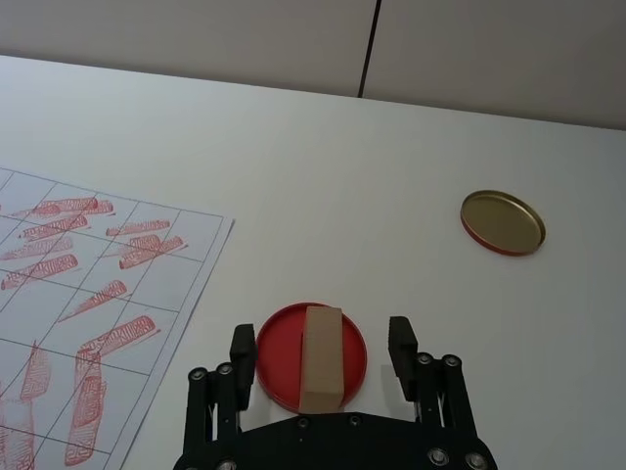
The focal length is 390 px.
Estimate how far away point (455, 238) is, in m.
0.299
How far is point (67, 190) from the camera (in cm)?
28.5
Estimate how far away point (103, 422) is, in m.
0.192
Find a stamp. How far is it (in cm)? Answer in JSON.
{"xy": [322, 367], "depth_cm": 18.2}
